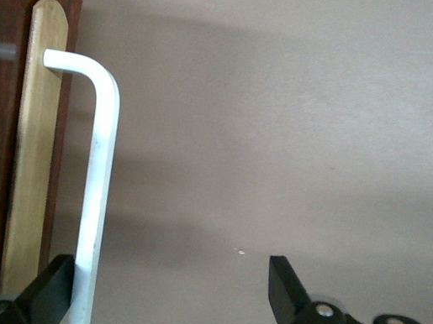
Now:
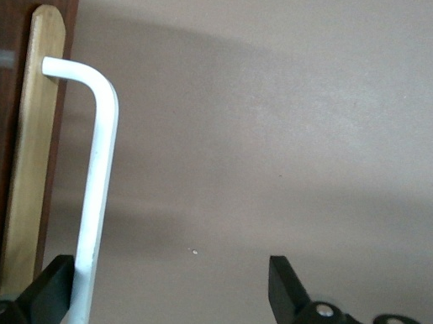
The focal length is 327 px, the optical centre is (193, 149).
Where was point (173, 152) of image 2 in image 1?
[188, 153]
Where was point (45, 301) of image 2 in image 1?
on the gripper
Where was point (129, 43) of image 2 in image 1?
[142, 37]
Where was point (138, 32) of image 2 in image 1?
[151, 26]
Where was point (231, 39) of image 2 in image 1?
[250, 31]
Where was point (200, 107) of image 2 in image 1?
[217, 105]
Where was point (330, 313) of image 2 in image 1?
on the gripper
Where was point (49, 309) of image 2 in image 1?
on the gripper
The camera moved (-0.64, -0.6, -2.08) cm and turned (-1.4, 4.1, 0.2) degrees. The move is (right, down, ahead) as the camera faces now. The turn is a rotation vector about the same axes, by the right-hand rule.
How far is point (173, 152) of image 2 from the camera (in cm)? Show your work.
Match in image 1: (188, 153)
Lens distortion: small
Corrected for the turn = (188, 153) rotated by (1.4, -4.1, -0.2) degrees = (165, 145)
Disparity in x = 165 - 173 = -8 px, too small to triangulate
Depth ≈ 29.5 cm
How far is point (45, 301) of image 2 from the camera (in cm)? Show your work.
Match in image 1: it moves with the camera, so can't triangulate
Depth ≈ 11.9 cm
